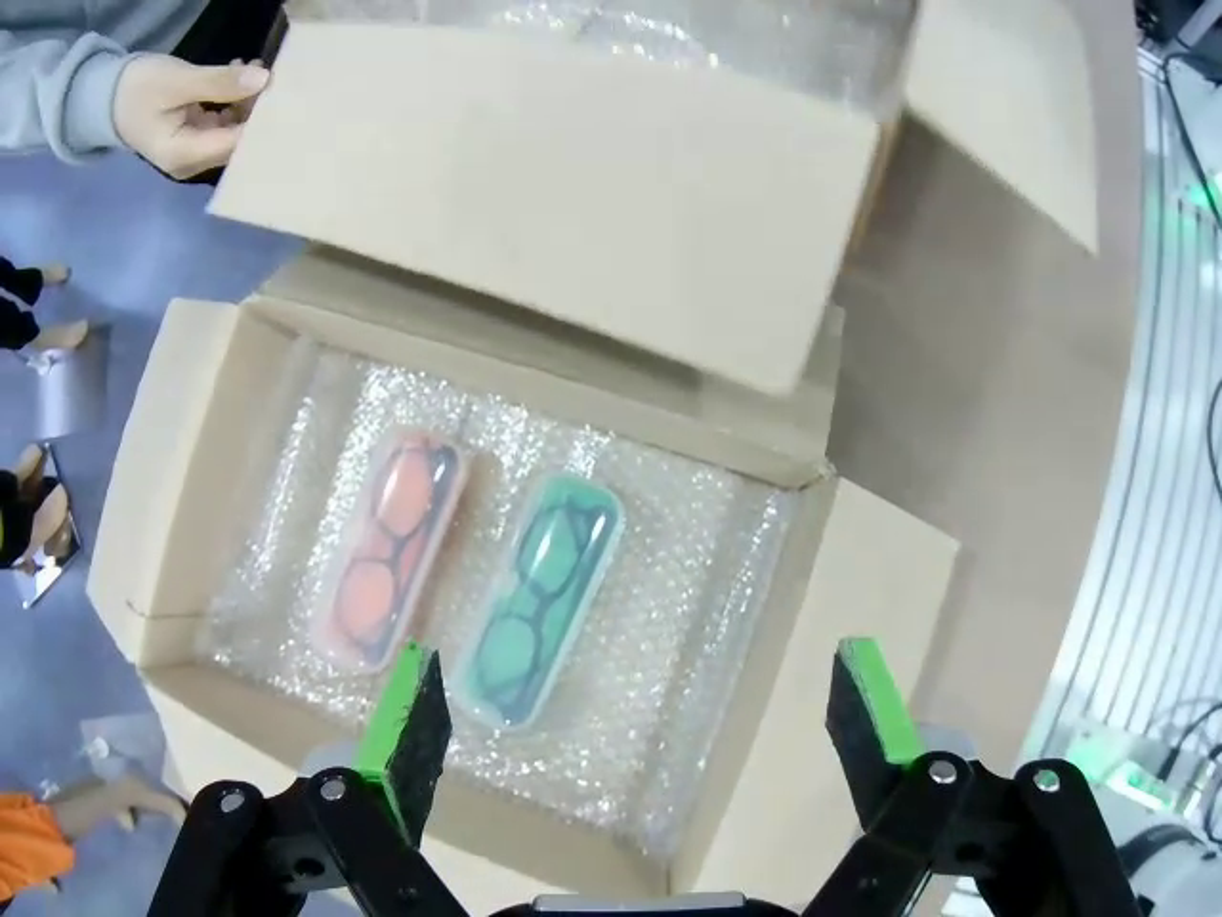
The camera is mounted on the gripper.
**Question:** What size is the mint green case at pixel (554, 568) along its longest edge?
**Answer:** 15.9 centimetres

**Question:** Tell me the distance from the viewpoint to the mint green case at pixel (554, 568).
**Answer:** 39.8 centimetres

